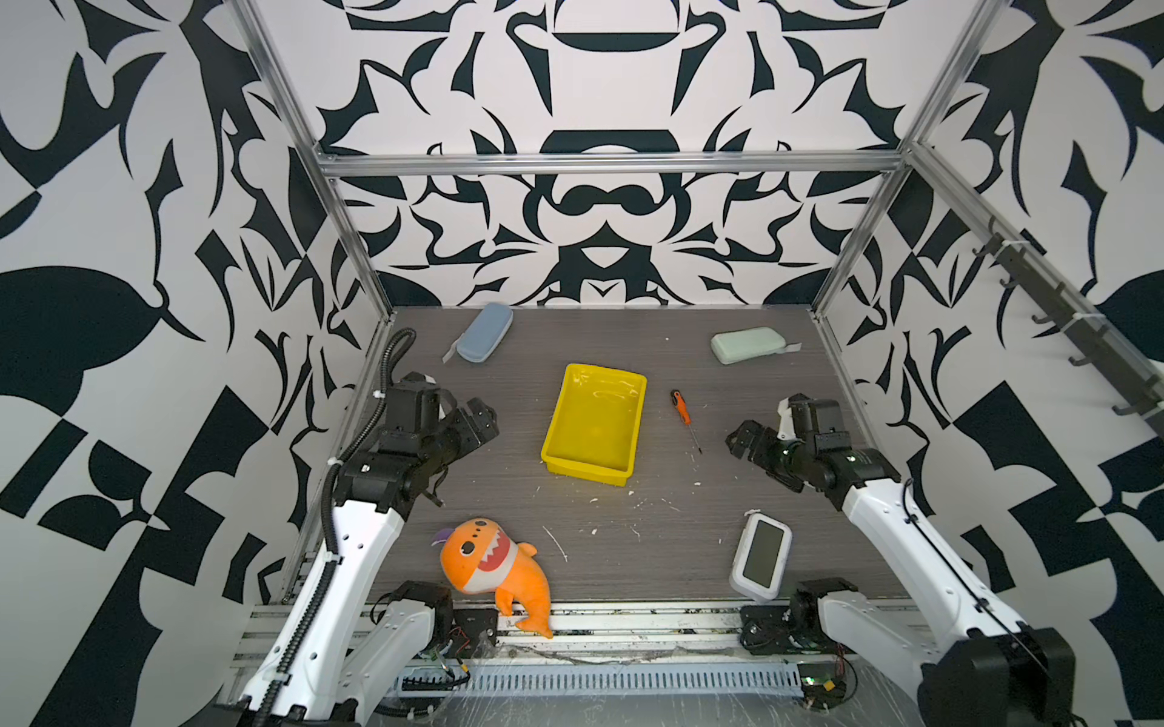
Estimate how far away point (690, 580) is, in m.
0.811
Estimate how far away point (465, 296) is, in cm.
125.7
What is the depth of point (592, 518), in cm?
87.9
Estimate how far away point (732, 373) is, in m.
1.114
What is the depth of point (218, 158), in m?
0.716
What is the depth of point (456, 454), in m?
0.673
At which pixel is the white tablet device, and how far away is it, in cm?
(763, 546), 80.3 cm
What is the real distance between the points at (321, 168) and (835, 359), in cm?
127.6
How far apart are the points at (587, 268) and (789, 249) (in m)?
0.507
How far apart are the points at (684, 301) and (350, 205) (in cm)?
86.1
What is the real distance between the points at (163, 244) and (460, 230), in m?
0.577
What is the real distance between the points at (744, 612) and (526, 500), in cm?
42.8
